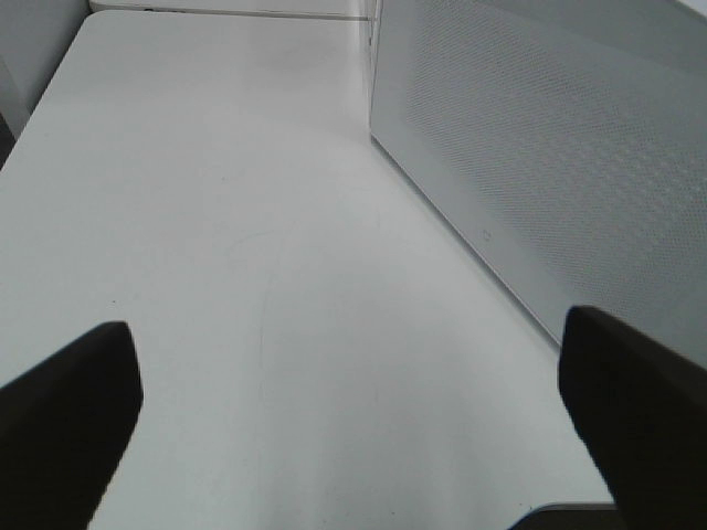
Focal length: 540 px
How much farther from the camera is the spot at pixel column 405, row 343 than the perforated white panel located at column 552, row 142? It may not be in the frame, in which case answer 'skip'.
2.6 inches
